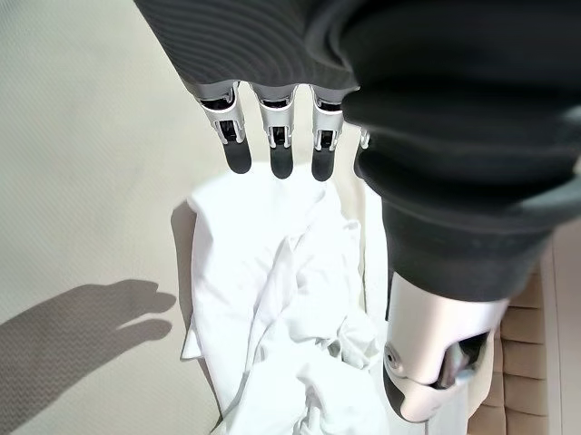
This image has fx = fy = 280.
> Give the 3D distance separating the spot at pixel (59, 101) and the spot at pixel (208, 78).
20.3 cm
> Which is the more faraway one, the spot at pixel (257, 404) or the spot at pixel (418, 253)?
The spot at pixel (257, 404)
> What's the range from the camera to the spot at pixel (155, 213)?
23.2 cm
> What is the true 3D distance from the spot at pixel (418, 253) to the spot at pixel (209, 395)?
25.4 cm
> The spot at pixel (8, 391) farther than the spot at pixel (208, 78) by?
9.3 cm
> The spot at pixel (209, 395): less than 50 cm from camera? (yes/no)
Yes
